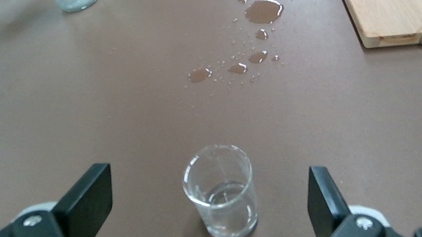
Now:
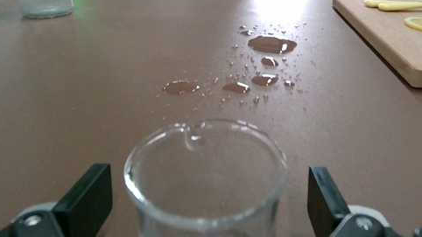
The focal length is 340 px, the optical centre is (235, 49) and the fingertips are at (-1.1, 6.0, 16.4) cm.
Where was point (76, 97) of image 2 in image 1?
[132, 96]
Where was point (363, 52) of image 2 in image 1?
[338, 8]
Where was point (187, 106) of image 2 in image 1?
[206, 92]
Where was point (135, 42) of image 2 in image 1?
[158, 28]
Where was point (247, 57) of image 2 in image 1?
[244, 32]
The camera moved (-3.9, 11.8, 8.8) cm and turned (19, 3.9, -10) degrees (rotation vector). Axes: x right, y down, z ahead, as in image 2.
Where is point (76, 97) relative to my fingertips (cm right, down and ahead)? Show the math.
Match in image 1: (132, 96)
Lens distortion: small
Without the rotation = (132, 96) rotated by (-19, -3.9, 10) degrees = (76, 199)
Shift in y = 199 - 97 = 102 px
Pixels from centre = 199 - 49 = 150 px
Depth = (focal length * move down - pixels from centre * move ahead) / shift = (340 * 11.8 - 150 * 8.8) / 102 = (4012 - 1320) / 102 = 2692 / 102 = 26.4 cm
Right of the camera = (x - centre x) * depth / focal length = (76 - 235) * 26.4 / 340 = -12.3 cm
Down from the camera = (y - centre y) * depth / focal length = (97 - 49) * 26.4 / 340 = 3.7 cm
Offset = (right, down, depth) - fingertips = (-12.3, 3.7, 26.4) - (-1.1, 6.0, 16.4) = (-11.2, -2.3, 10.0) cm
Between the fingers? no
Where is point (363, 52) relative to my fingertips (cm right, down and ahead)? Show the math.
Match in image 1: (338, 8)
Lens distortion: small
Without the rotation = (338, 8) rotated by (-19, -3.9, 10) degrees = (311, 138)
Shift in y = 138 - 52 = 86 px
Pixels from centre = 138 - 49 = 89 px
Depth = (focal length * move down - pixels from centre * move ahead) / shift = (340 * 11.8 - 89 * 8.8) / 86 = (4012 - 783.2) / 86 = 3228.8 / 86 = 37.5 cm
Right of the camera = (x - centre x) * depth / focal length = (363 - 235) * 37.5 / 340 = 14.1 cm
Down from the camera = (y - centre y) * depth / focal length = (52 - 49) * 37.5 / 340 = 0.3 cm
Offset = (right, down, depth) - fingertips = (14.1, 0.3, 37.5) - (-1.1, 6.0, 16.4) = (15.2, -5.7, 21.1) cm
Between the fingers? no
